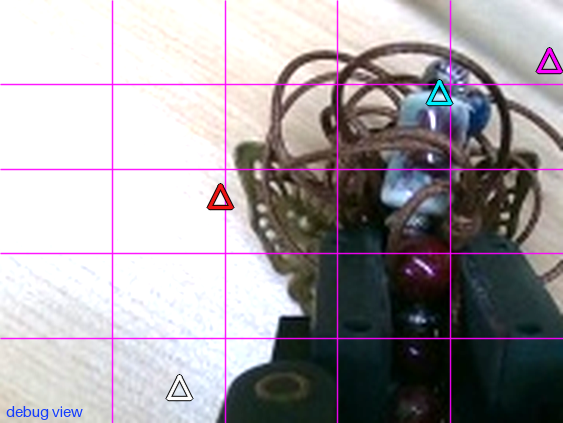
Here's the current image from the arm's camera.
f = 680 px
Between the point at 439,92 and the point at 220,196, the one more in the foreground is the point at 439,92.
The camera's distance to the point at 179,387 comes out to 0.130 metres.
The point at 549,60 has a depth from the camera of 0.117 metres.
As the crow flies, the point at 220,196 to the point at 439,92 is 0.050 metres.
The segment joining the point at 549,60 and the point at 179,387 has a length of 0.090 metres.
